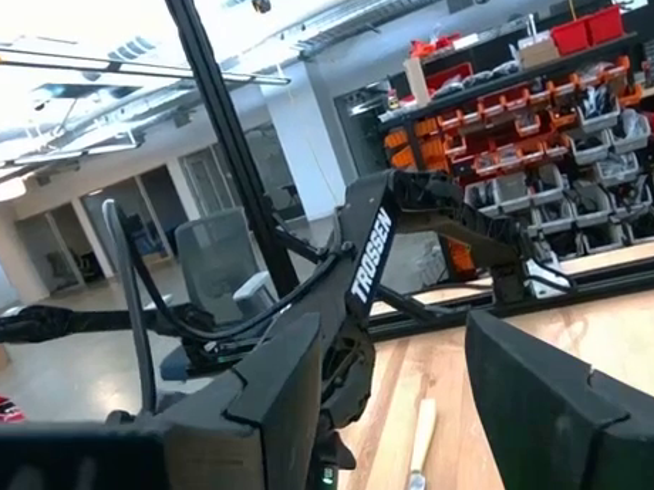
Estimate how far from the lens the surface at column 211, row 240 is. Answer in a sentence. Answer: Seen from the camera, the surface at column 211, row 240 lies at a depth of 2.577 m.
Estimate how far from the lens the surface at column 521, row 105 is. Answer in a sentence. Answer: Seen from the camera, the surface at column 521, row 105 lies at a depth of 2.114 m.
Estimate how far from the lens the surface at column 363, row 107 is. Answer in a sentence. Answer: Seen from the camera, the surface at column 363, row 107 lies at a depth of 5.261 m.
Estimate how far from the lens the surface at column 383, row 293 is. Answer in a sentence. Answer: Seen from the camera, the surface at column 383, row 293 lies at a depth of 0.759 m.
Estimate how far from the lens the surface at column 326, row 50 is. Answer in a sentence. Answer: Seen from the camera, the surface at column 326, row 50 lies at a depth of 5.284 m.
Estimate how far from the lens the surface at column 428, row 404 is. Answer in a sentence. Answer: Seen from the camera, the surface at column 428, row 404 lies at a depth of 0.546 m.
